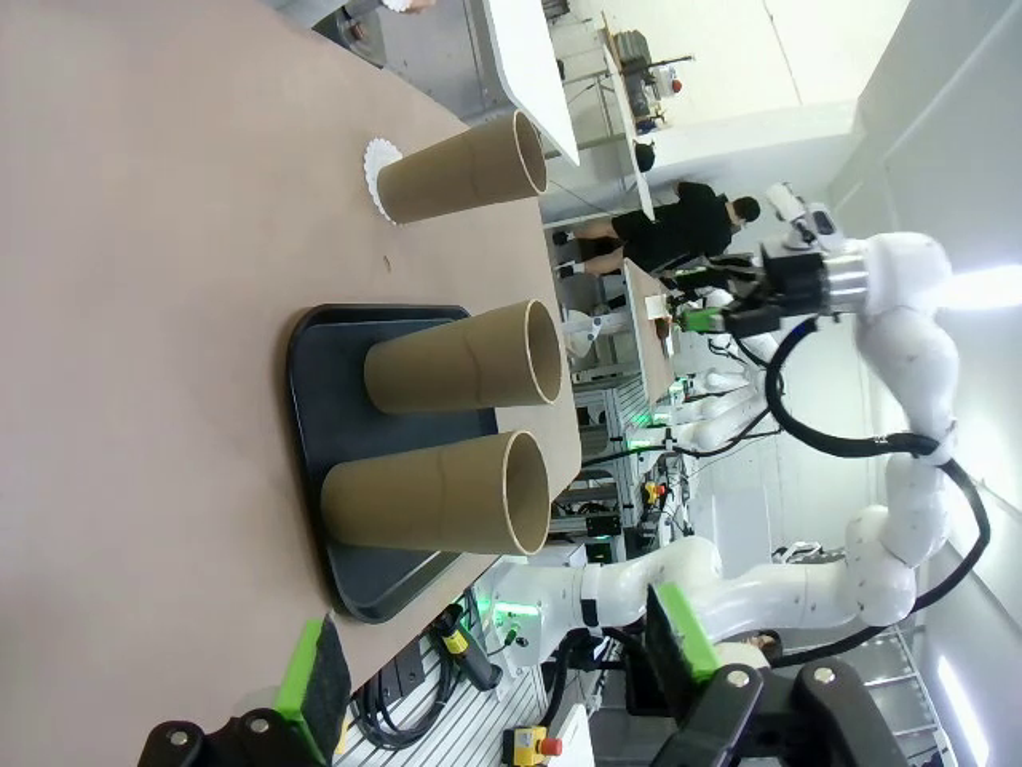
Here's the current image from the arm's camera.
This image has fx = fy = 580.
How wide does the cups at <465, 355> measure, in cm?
7.2

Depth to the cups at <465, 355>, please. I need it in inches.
17.5

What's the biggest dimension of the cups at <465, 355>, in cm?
17.2

